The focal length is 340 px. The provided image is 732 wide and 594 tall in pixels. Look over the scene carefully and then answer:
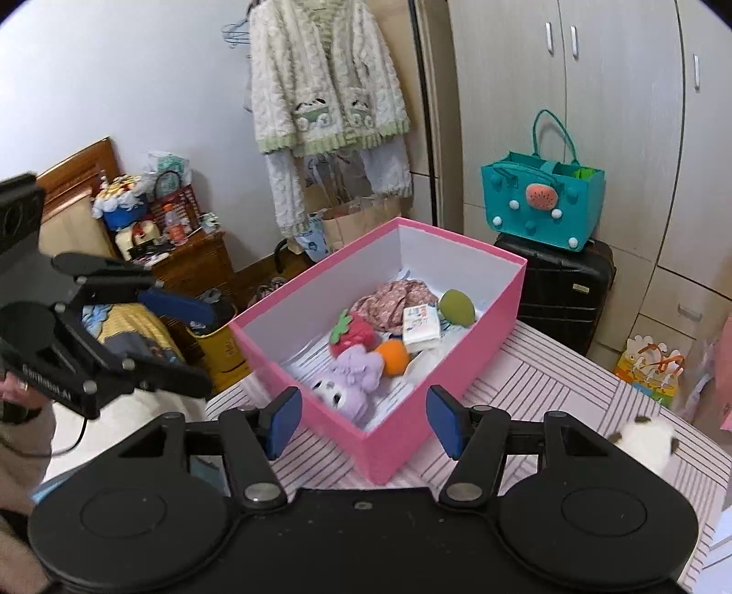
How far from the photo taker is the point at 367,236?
1.487 ft

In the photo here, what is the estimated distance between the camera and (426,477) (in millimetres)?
304

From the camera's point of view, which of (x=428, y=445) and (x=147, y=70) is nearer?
(x=428, y=445)

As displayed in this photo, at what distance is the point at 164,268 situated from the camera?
1.143 meters

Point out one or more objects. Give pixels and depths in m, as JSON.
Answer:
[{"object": "purple plush toy", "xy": [352, 376], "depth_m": 0.364}, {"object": "black suitcase", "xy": [565, 292], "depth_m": 0.798}, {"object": "orange ball", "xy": [394, 357], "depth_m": 0.383}, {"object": "pink box", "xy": [498, 315], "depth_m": 0.347}, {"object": "teal felt bag", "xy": [541, 205], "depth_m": 0.730}, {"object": "wooden nightstand", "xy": [192, 260], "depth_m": 1.206}]

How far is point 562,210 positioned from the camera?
28.13 inches

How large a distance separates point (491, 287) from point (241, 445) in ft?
1.330

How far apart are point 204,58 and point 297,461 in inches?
63.30

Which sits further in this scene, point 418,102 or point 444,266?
point 418,102

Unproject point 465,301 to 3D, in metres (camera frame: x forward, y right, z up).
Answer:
(0.414, 0.130, 0.018)

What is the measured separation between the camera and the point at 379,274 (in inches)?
19.85

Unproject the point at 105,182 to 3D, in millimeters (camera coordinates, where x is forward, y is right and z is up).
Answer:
(1032, -1067, 553)

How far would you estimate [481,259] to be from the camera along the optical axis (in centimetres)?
41.2

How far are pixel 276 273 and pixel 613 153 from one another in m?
1.689

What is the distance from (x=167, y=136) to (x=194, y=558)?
164.8cm

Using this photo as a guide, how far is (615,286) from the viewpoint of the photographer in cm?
86.8

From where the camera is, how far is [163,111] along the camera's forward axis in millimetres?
1098

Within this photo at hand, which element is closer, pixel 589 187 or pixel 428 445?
pixel 428 445
